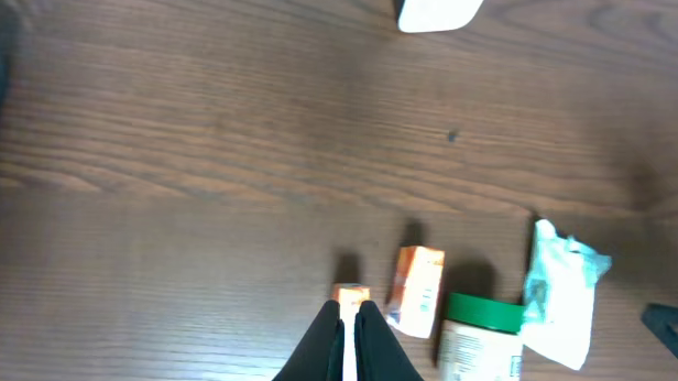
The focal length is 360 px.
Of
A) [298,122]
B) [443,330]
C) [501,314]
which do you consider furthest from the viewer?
[298,122]

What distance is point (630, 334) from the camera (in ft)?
1.255

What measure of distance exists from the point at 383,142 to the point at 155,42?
24.8 cm

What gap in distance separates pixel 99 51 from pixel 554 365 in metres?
0.553

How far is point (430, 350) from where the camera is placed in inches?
13.60

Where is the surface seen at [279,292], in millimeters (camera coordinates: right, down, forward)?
(-56, 95, 333)

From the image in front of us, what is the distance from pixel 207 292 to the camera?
1.060ft

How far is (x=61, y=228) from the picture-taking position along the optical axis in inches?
12.32

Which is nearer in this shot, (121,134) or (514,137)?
(121,134)

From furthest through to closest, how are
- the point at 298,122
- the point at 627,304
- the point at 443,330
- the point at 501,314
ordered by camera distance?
the point at 627,304 > the point at 298,122 > the point at 443,330 > the point at 501,314

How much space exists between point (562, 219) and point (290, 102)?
1.070 feet

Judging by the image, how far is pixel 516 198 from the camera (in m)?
0.389

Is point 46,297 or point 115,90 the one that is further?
point 115,90

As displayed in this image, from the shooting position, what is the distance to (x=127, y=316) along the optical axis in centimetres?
30.9

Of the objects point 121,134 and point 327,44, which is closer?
point 121,134

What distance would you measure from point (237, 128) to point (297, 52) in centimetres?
10.4

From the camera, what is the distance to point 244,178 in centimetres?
34.6

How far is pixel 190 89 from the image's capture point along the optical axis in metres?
0.353

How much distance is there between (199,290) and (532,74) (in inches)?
17.09

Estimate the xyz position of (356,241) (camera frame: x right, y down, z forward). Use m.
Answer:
(0.017, 0.050, 0.352)

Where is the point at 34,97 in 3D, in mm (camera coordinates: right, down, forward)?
(-277, -85, 328)

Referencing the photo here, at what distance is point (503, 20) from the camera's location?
0.428 meters

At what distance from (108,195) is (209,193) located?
0.287 ft
